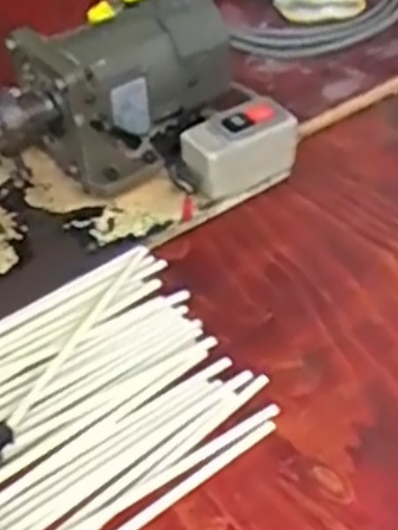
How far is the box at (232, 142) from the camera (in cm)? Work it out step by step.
Opposite edges: (186, 170), (298, 126)
True span: about 9.3 cm
Span in pixels = sqrt((298 - 186)^2 + (170 - 126)^2) = 120 px
Focal length: about 870 px
Depth = focal length * true span / span in pixels = 870 * 9.3 / 120 = 67.4 cm
